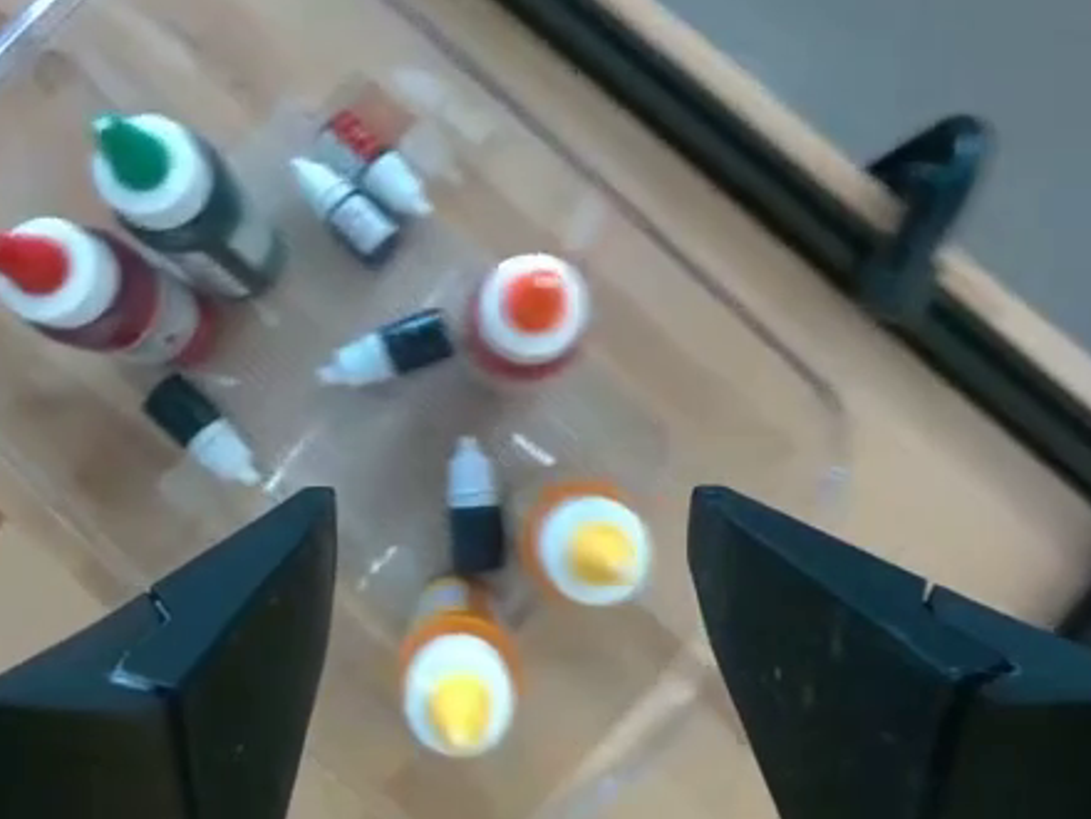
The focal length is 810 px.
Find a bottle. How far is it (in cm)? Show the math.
Pixel: (107, 306)
Opposite edges: (79, 345), (113, 236)
Apparent size = √((113 - 79)² + (345 - 236)²) = 114 px
True size ≈ 3.3 cm
Depth = focal length · true size / apparent size = 810 · 3.3 / 114 = 23.4 cm
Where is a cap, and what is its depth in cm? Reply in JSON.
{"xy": [26, 256], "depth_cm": 19.9}
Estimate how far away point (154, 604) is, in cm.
7.3
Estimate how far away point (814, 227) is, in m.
0.300
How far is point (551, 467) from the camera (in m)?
0.304
